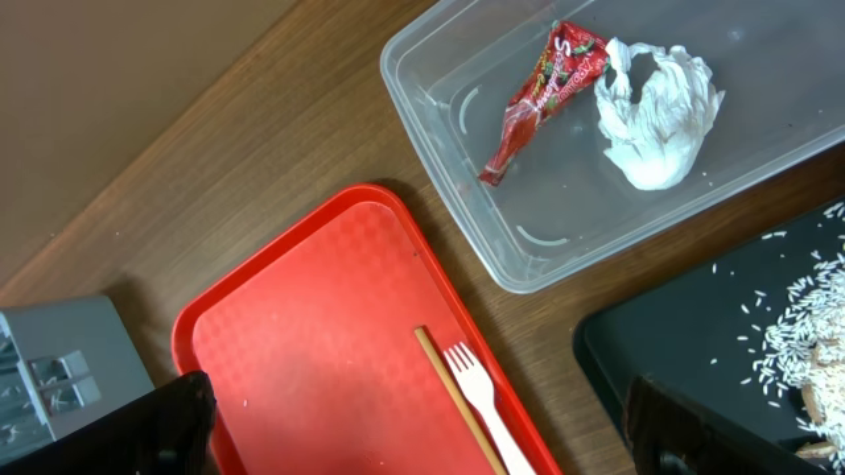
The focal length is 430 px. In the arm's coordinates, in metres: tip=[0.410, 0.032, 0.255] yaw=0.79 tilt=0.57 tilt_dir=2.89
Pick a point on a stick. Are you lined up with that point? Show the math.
Stick: at (420, 334)
Where the gripper would land: (521, 297)
Offset right in the picture ≈ -0.085 m
Offset up in the picture ≈ -0.034 m
Picture right, in the arm's axes = (cos(yaw), sin(yaw)) = (cos(0.79), sin(0.79)) = (0.704, 0.710)
Picture up, in the arm's axes = (-sin(yaw), cos(yaw)) = (-0.710, 0.704)
Move = offset right × picture right + offset up × picture up = -0.085 × (0.704, 0.710) + (-0.034) × (-0.710, 0.704) = (-0.036, -0.084) m
New position = tip + move = (0.410, 0.032) + (-0.036, -0.084) = (0.374, -0.052) m
Distance to move = √((-0.036)² + (-0.084)²) = 0.091 m
Lined up (within 0.02 m)? 0.091 ≥ 0.02, so no
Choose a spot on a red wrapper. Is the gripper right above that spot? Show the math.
Red wrapper: at (571, 66)
Where the gripper would land: (521, 297)
Offset right in the picture ≈ 0.041 m
Offset up in the picture ≈ 0.177 m
Picture right, in the arm's axes = (cos(yaw), sin(yaw)) = (cos(0.79), sin(0.79)) = (0.704, 0.710)
Picture up, in the arm's axes = (-sin(yaw), cos(yaw)) = (-0.710, 0.704)
Move = offset right × picture right + offset up × picture up = 0.041 × (0.704, 0.710) + 0.177 × (-0.710, 0.704) = (-0.097, 0.154) m
New position = tip + move = (0.410, 0.032) + (-0.097, 0.154) = (0.313, 0.186) m
Distance to move = √((-0.097)² + 0.154²) = 0.182 m
Lined up (within 0.02 m)? 0.182 ≥ 0.02, so no
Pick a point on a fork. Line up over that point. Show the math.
Fork: at (473, 380)
Where the gripper would land: (521, 297)
Offset right in the picture ≈ -0.039 m
Offset up in the picture ≈ -0.068 m
Picture right, in the arm's axes = (cos(yaw), sin(yaw)) = (cos(0.79), sin(0.79)) = (0.704, 0.710)
Picture up, in the arm's axes = (-sin(yaw), cos(yaw)) = (-0.710, 0.704)
Move = offset right × picture right + offset up × picture up = -0.039 × (0.704, 0.710) + (-0.068) × (-0.710, 0.704) = (0.021, -0.076) m
New position = tip + move = (0.410, 0.032) + (0.021, -0.076) = (0.431, -0.044) m
Distance to move = √(0.021² + (-0.076)²) = 0.079 m
Lined up to begin with (within 0.02 m)? 0.079 ≥ 0.02, so no
